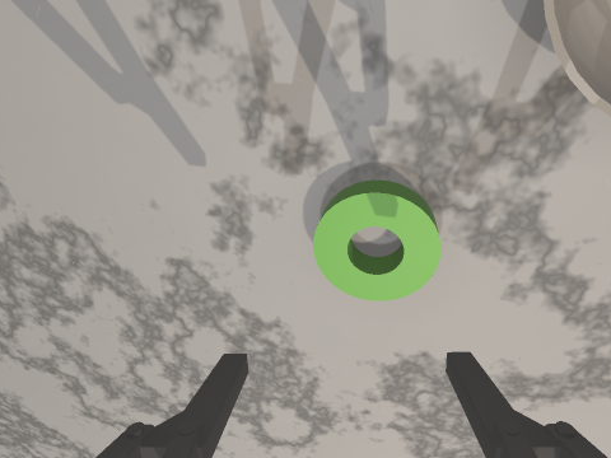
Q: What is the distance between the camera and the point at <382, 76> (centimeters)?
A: The point at <382, 76> sits about 16.3 cm away.
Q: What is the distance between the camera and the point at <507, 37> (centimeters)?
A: The point at <507, 37> sits about 14.3 cm away.
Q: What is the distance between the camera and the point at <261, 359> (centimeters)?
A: The point at <261, 359> sits about 28.4 cm away.
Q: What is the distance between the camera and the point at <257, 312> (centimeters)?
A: The point at <257, 312> sits about 25.9 cm away.
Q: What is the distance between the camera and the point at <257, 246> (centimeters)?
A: The point at <257, 246> sits about 23.0 cm away.
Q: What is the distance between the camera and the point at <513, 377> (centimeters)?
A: The point at <513, 377> sits about 23.4 cm away.
